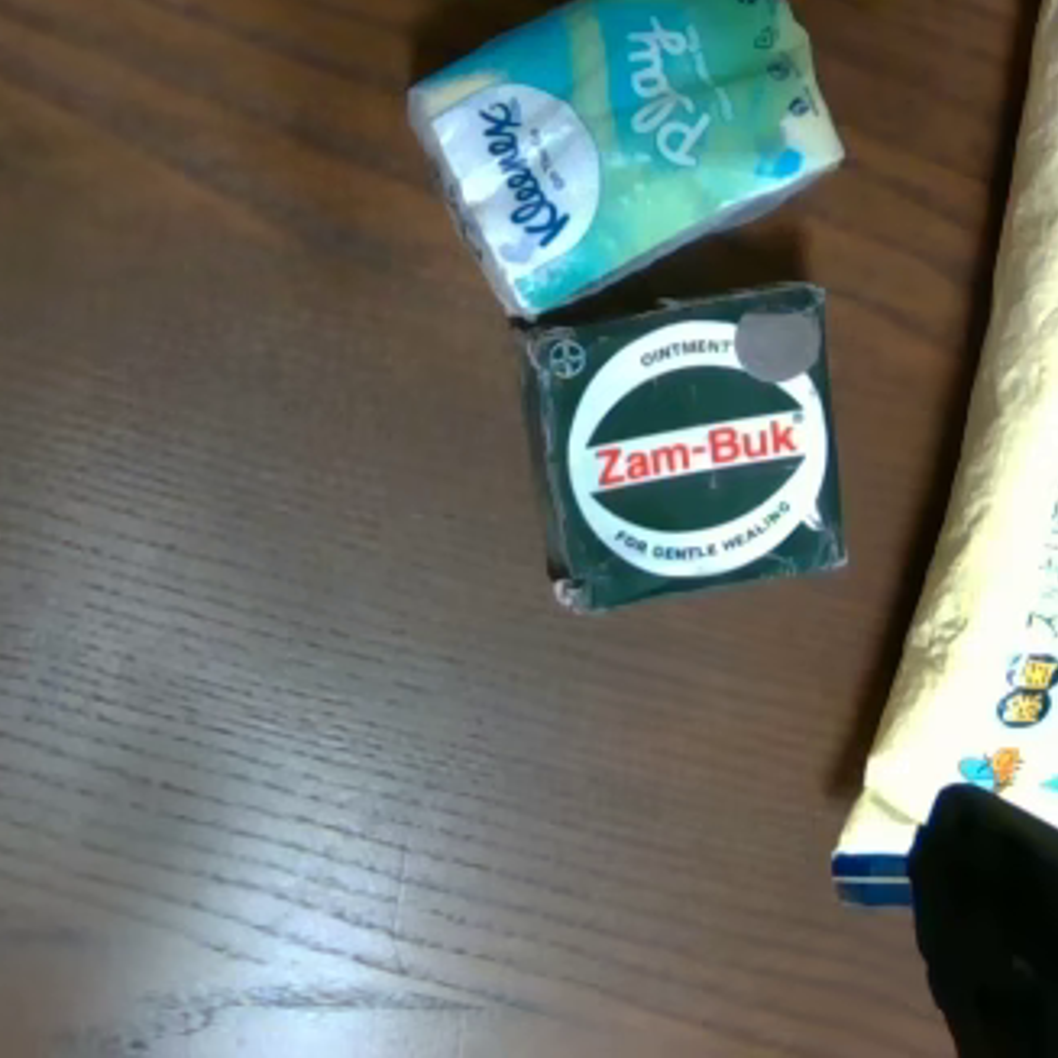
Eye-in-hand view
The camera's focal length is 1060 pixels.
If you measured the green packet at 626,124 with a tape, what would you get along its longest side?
approximately 7.6 cm
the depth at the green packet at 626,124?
approximately 20.3 cm
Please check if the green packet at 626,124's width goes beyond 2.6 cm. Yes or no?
yes
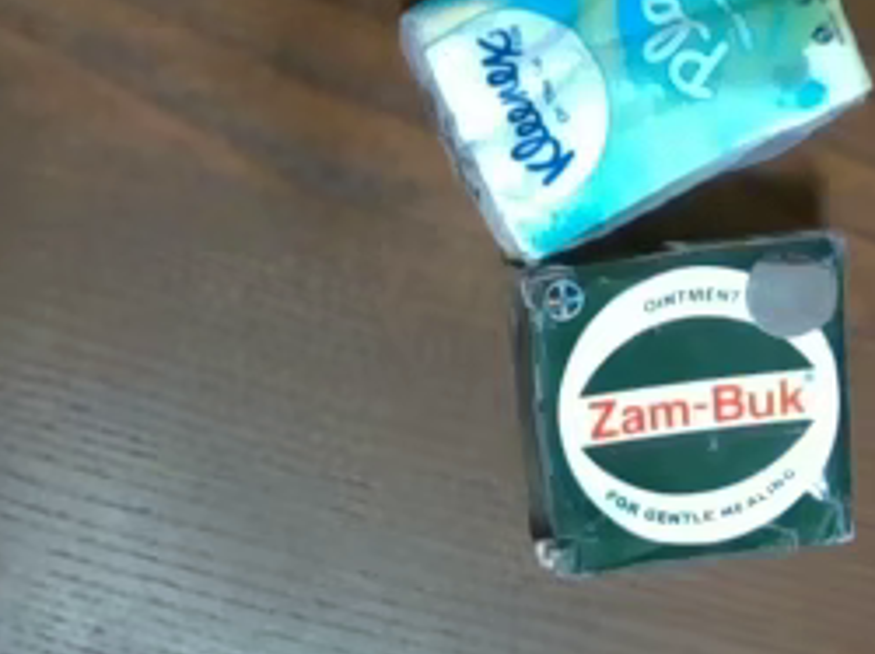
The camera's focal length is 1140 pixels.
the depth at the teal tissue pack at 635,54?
approximately 20.2 cm
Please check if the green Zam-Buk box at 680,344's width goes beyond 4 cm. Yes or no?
yes
